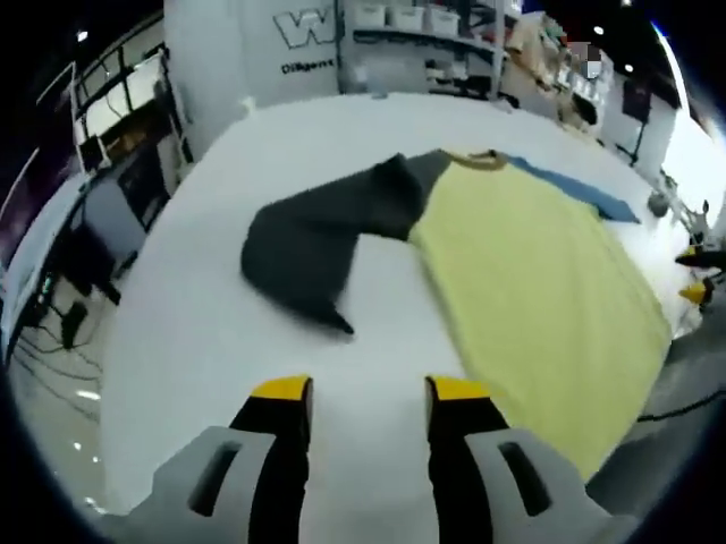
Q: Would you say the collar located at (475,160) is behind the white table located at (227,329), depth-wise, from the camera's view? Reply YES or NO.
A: YES.
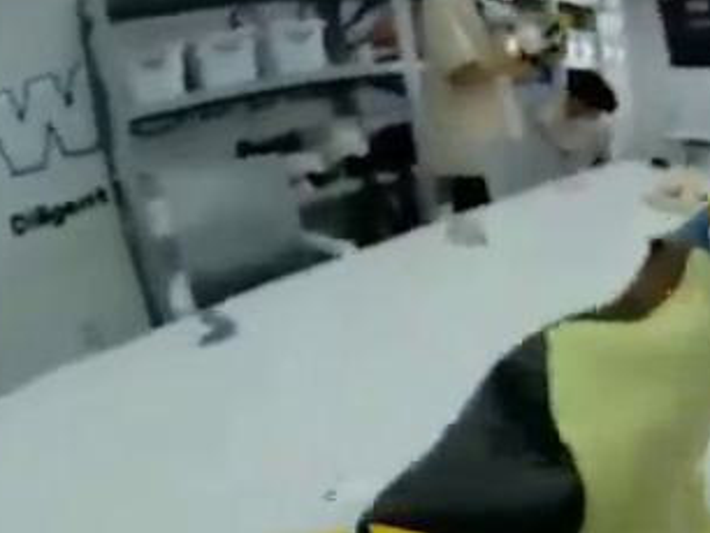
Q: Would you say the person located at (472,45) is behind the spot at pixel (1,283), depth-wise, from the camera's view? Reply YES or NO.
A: NO.
